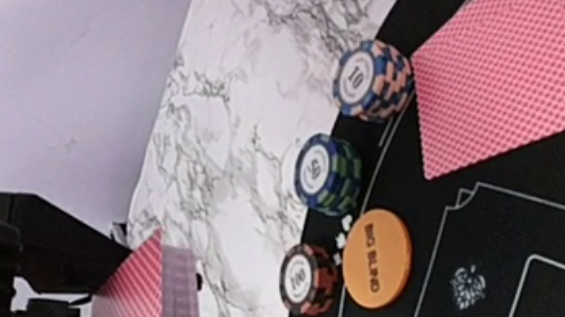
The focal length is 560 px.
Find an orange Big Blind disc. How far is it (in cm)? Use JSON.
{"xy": [378, 255], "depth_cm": 27.4}
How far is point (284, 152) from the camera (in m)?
0.38
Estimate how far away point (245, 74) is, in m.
0.44
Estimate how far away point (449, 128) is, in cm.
24.4
